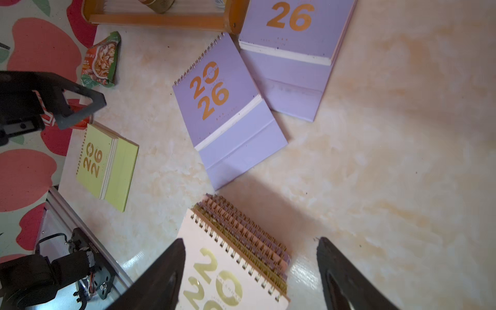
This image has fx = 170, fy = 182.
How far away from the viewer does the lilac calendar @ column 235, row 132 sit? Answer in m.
It's roughly 0.292 m from the lens.
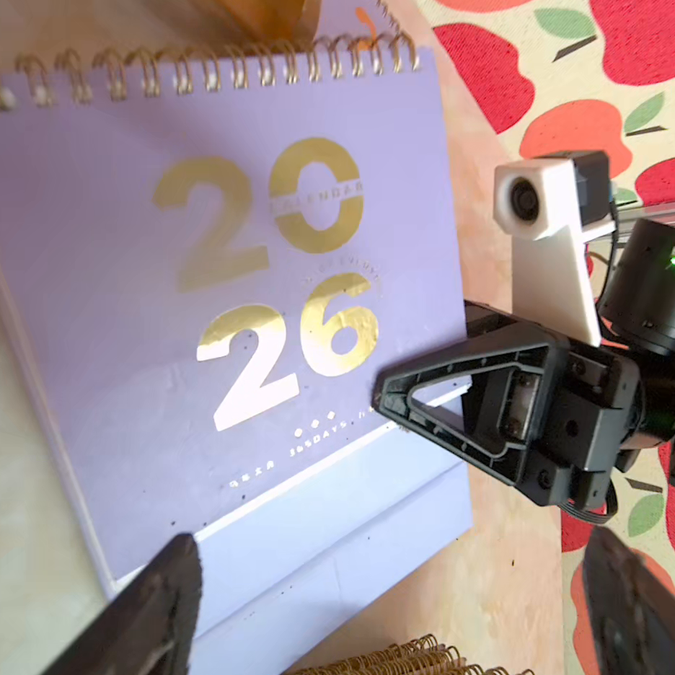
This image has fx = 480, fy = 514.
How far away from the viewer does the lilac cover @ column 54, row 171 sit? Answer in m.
It's roughly 0.116 m from the lens.
